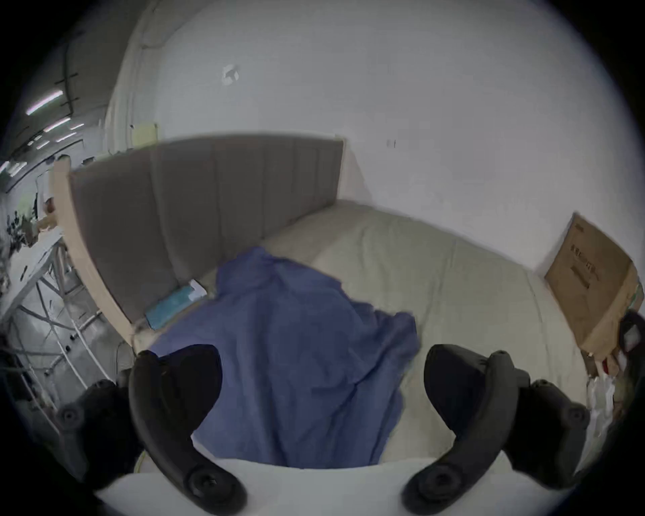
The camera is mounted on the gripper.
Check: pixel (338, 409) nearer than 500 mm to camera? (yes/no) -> Yes
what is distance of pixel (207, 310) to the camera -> Around 329 mm
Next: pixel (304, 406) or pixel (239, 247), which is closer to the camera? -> Pixel (304, 406)
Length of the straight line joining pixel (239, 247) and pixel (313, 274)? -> Around 245 mm
